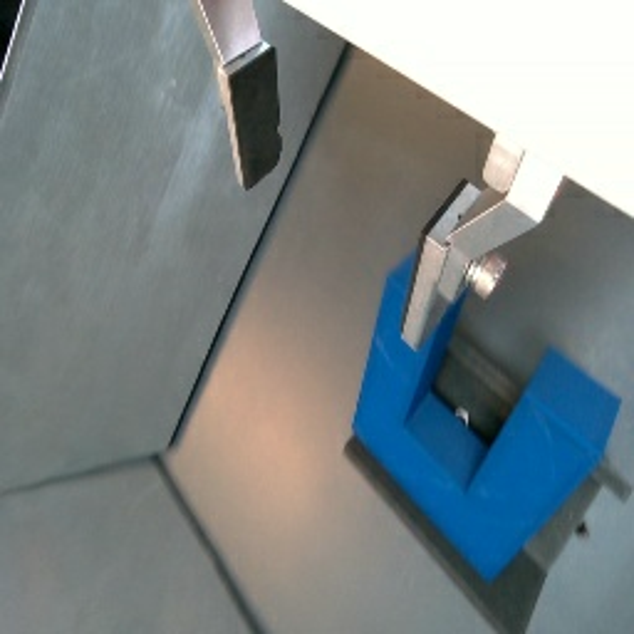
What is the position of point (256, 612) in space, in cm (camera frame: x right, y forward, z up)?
(-4.4, 31.2, -18.1)

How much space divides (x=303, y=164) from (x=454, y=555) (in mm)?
241

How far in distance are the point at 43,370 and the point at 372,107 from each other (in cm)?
32.2

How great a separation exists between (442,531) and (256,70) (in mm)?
204

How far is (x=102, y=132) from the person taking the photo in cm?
29.6

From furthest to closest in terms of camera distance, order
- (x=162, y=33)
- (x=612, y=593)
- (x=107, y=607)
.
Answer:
1. (x=107, y=607)
2. (x=162, y=33)
3. (x=612, y=593)

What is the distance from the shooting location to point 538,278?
0.775 ft

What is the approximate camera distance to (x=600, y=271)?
22.1 centimetres

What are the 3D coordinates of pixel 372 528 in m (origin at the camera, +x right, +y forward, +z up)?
(0.044, 0.273, -0.113)

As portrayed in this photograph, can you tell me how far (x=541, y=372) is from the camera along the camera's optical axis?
160 mm

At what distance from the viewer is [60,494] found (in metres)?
0.354

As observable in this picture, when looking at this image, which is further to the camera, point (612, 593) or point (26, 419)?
point (26, 419)

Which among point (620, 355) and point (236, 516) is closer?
point (620, 355)

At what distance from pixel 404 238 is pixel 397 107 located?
76 mm

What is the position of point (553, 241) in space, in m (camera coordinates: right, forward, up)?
(0.149, 0.234, 0.034)

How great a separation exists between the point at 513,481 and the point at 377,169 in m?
0.188

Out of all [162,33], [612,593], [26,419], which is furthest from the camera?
[26,419]

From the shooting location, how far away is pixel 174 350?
343mm

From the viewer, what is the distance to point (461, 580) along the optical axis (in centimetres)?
21.0

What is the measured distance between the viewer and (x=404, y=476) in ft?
0.753

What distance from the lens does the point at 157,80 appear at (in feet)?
0.962

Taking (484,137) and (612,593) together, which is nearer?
(612,593)

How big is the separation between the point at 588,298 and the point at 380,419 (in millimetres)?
132
